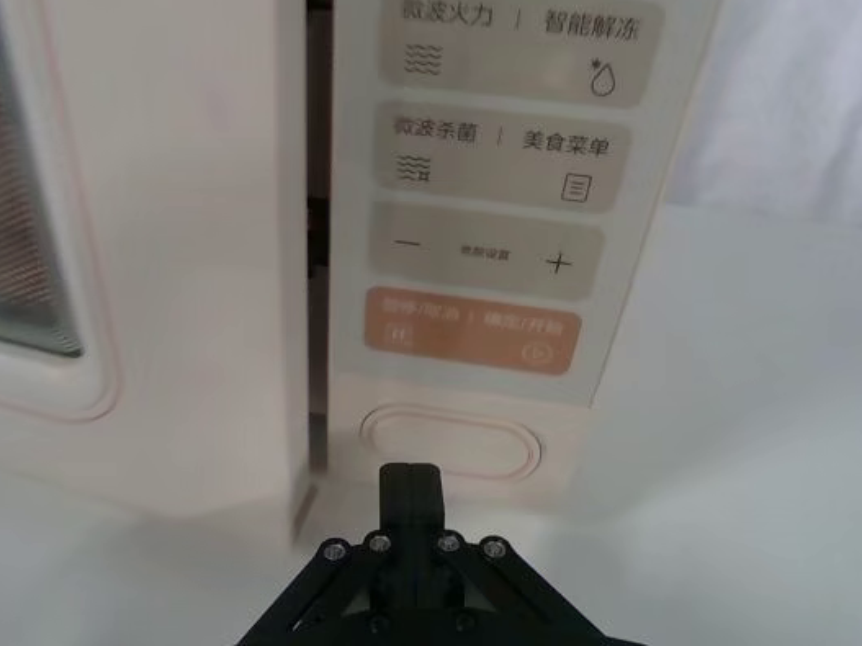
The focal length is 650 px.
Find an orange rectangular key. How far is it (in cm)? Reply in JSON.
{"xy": [471, 332], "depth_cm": 17.9}
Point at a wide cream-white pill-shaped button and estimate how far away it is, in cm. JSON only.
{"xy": [447, 440], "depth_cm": 20.4}
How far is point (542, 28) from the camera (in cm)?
13.4
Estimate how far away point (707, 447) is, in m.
0.265
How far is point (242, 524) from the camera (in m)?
0.214
